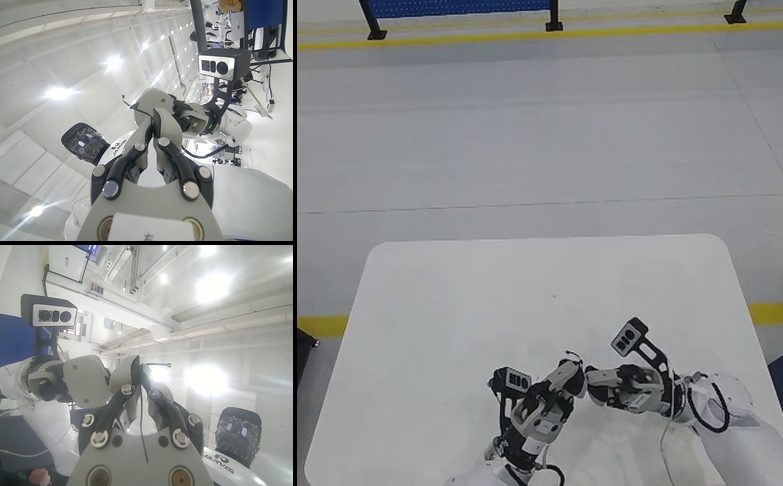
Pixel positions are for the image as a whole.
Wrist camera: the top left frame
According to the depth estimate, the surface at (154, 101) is fourteen centimetres from the camera.
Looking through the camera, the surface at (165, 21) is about four hundred ninety-seven centimetres away.
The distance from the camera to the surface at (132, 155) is eight centimetres.
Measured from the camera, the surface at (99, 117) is three hundred forty-four centimetres away.
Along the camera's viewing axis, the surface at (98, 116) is three hundred forty-three centimetres out.
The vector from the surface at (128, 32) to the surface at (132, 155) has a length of four hundred seventy-two centimetres.
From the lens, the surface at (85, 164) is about three hundred thirty-five centimetres away.
